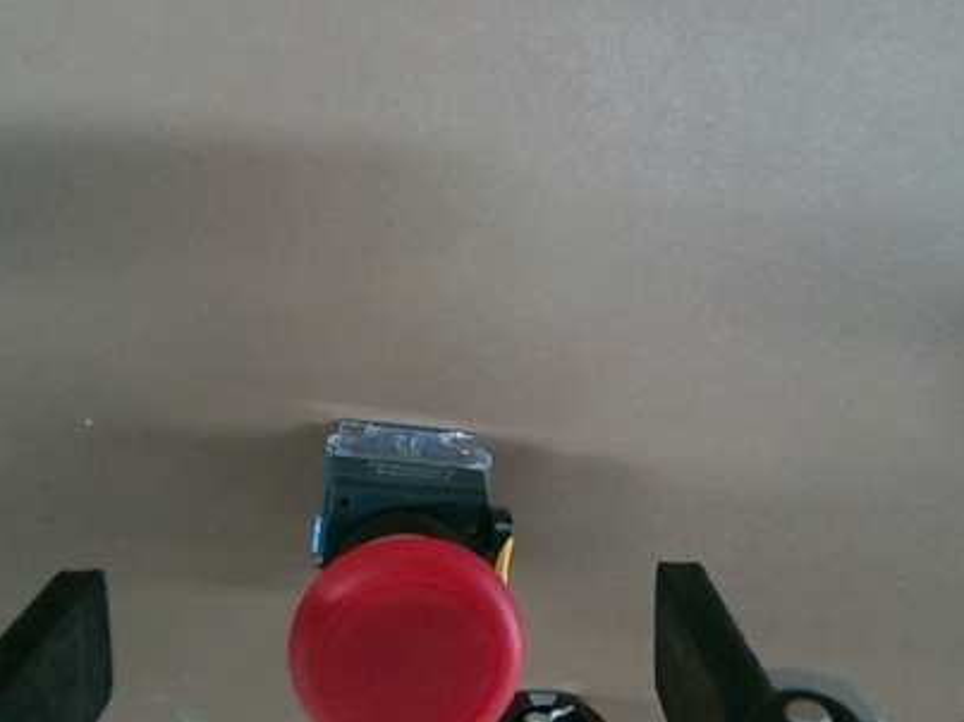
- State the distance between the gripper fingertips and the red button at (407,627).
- 17 millimetres
